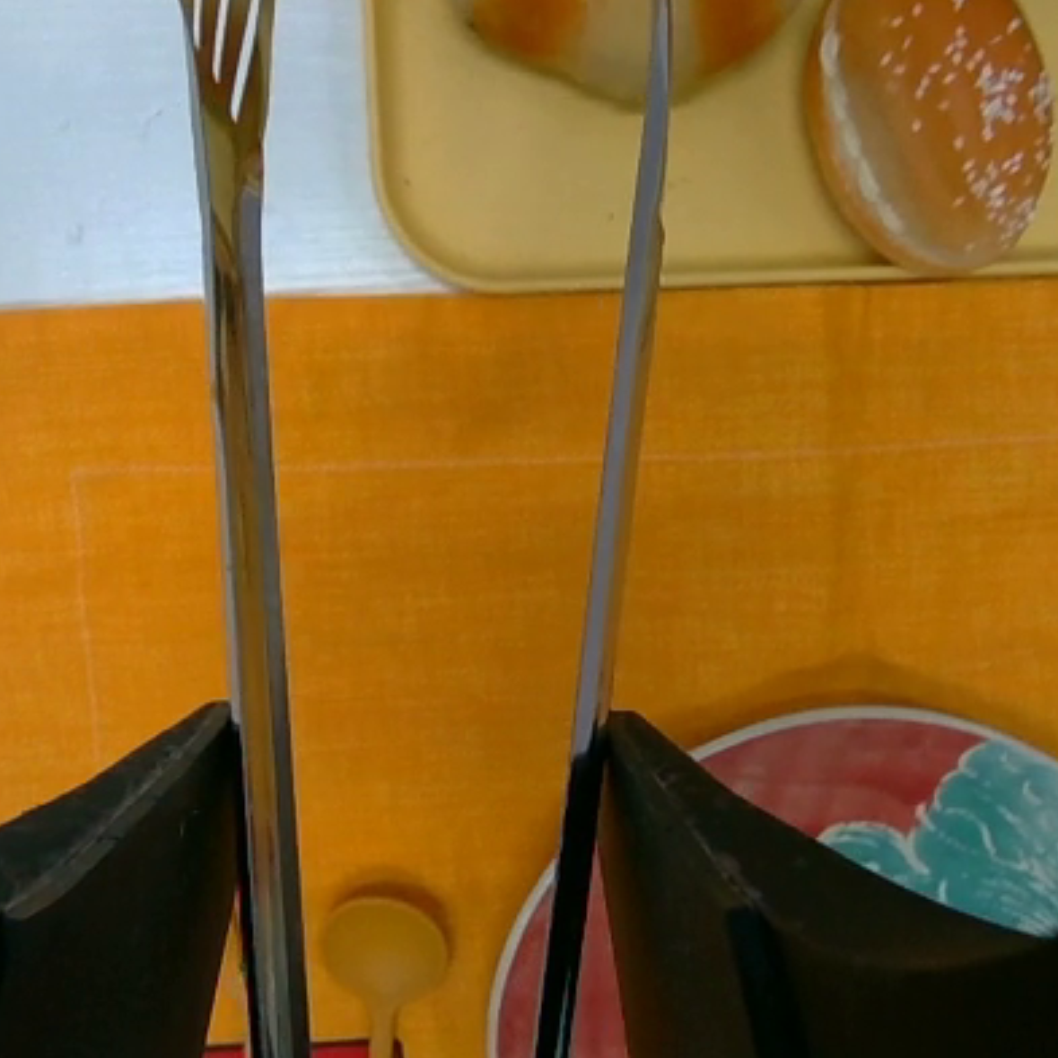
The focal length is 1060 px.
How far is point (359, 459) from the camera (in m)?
0.306
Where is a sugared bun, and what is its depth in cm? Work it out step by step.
Position in the image: (932, 92)
Endpoints: (806, 109), (1051, 109)
Apparent size = 1051 - 806 = 245 px
Actual size ~ 5.7 cm
Distance from the camera = focal length * actual size / apparent size = 1060 * 5.7 / 245 = 24.7 cm
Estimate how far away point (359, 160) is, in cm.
29.1
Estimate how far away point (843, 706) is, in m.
0.317
